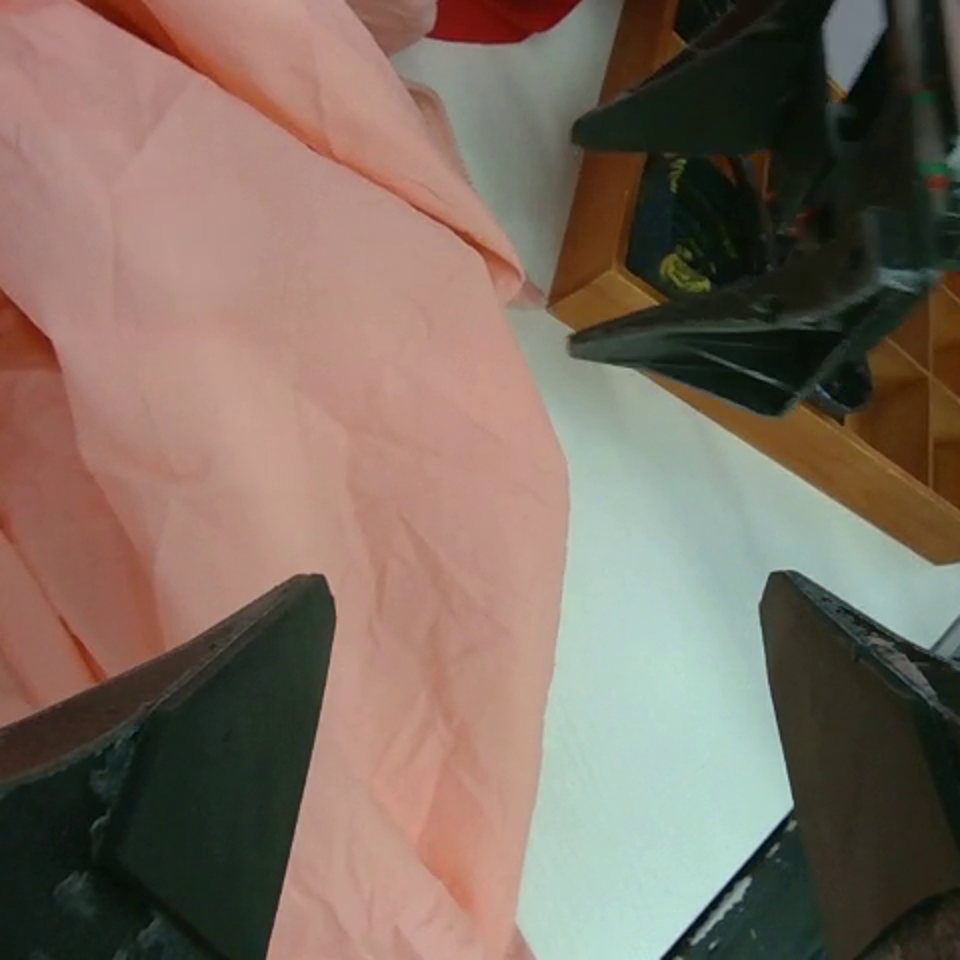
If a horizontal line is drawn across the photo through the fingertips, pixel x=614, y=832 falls below it.
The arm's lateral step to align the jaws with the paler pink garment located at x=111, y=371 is 11.3 centimeters to the left.
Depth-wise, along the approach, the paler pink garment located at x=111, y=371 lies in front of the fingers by 8.4 centimeters.
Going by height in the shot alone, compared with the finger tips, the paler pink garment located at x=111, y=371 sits higher.
